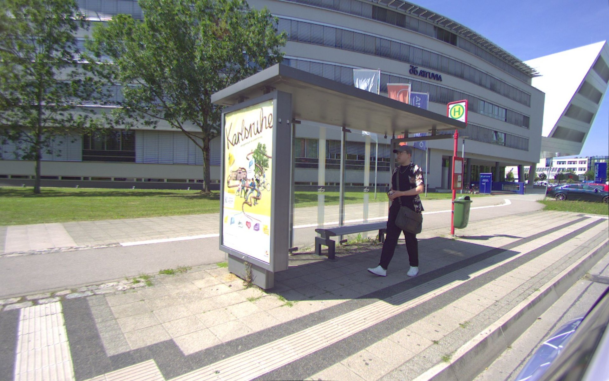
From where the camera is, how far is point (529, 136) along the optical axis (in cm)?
4792

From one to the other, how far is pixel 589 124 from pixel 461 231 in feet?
257

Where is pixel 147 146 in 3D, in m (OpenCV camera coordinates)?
(-12.68, -3.18, 26.05)

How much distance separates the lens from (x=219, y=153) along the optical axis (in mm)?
26915

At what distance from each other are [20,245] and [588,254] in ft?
32.9

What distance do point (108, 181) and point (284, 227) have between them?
77.8ft

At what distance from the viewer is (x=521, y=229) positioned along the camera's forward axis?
8651 mm

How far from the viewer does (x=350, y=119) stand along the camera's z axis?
5.58 meters

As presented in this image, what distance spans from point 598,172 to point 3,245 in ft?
138

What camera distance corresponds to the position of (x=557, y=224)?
9767mm

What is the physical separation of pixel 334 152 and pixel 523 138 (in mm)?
34890

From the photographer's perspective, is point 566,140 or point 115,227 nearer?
point 115,227

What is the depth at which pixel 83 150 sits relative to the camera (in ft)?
84.5

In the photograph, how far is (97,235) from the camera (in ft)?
19.9

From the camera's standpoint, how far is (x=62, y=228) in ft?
21.6

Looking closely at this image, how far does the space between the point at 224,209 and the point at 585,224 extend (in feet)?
38.1

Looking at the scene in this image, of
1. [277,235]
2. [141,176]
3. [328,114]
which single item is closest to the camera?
[328,114]

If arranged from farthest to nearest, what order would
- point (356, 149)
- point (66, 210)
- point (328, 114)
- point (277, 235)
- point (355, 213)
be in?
point (356, 149)
point (355, 213)
point (66, 210)
point (277, 235)
point (328, 114)

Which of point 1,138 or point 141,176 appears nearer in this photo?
point 1,138

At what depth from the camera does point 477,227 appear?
28.5 feet

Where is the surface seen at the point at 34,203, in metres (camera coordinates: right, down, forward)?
(-8.41, 0.50, 9.94)

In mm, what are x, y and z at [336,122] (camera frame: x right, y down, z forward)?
(654, -1119, 5665)

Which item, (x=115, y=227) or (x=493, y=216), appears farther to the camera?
(x=493, y=216)
